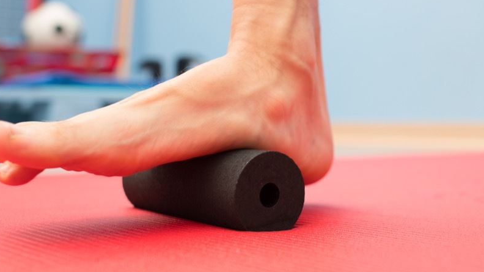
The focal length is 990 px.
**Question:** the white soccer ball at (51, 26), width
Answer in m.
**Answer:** 0.185 metres

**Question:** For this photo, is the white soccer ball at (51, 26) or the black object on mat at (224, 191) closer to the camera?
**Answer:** the black object on mat

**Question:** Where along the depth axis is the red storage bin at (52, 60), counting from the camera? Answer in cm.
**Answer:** 279.7 centimetres

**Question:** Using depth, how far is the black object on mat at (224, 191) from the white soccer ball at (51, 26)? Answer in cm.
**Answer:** 241.0 centimetres

